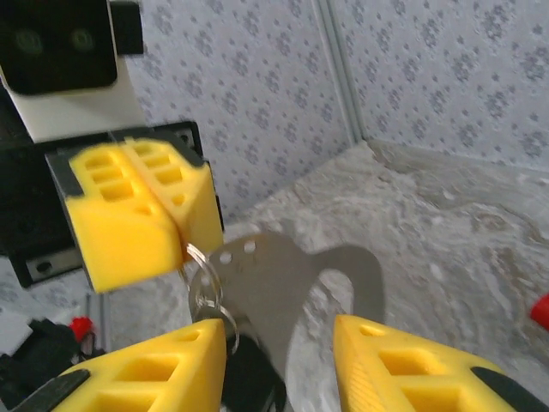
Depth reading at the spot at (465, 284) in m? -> 0.415 m.
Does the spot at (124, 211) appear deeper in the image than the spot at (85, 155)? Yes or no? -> No.
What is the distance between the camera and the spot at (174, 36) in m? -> 0.661 m.
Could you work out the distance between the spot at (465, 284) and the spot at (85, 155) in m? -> 0.438 m.
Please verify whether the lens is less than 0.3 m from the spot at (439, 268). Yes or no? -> No.
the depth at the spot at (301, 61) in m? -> 0.799 m.
